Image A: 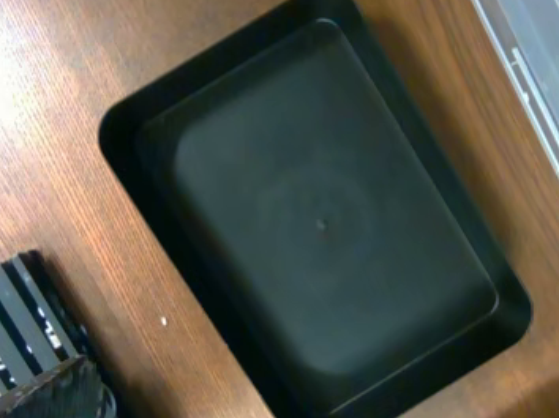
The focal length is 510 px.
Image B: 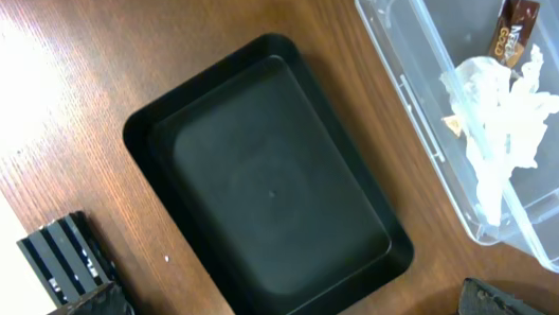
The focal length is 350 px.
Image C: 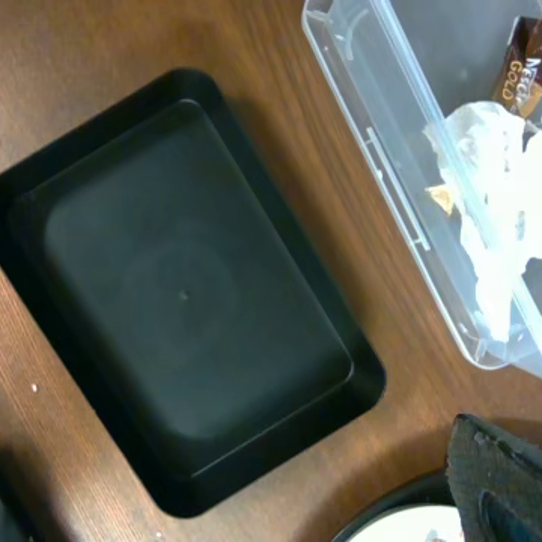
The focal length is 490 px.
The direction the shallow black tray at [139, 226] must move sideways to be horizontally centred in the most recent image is right.
